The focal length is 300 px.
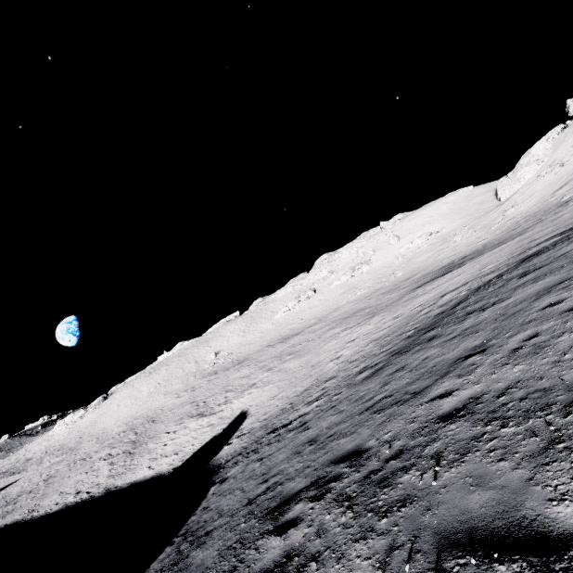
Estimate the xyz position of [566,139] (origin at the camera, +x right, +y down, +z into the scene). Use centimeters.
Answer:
(4884, -2550, 5086)

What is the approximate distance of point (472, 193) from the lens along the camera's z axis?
7229 centimetres

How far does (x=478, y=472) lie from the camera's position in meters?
3.63

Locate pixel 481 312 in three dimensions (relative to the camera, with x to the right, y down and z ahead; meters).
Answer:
(7.56, 1.04, 11.38)

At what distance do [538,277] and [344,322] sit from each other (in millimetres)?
31620

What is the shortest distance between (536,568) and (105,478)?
40158mm

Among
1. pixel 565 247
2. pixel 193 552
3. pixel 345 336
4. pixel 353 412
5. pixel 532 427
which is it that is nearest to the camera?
pixel 532 427

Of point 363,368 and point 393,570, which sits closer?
point 393,570

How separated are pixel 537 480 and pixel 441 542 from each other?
116cm

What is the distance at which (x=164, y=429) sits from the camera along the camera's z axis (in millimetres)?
38615

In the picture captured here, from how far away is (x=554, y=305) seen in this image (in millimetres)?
7494

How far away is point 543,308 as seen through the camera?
773cm

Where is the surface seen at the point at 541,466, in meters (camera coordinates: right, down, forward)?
(2.72, 1.93, 3.13)

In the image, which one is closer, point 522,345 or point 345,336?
point 522,345

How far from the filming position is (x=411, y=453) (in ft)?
16.5

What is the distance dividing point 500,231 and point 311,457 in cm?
4873

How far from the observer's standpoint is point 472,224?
185 ft

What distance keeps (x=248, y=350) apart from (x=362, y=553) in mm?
61752

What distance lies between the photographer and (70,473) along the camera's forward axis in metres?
38.6

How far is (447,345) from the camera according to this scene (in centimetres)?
1005

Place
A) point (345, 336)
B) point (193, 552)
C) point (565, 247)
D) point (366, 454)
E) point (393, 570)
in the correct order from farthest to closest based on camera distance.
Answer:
point (345, 336) → point (565, 247) → point (193, 552) → point (366, 454) → point (393, 570)

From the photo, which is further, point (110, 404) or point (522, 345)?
point (110, 404)

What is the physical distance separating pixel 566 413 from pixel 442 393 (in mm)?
2981
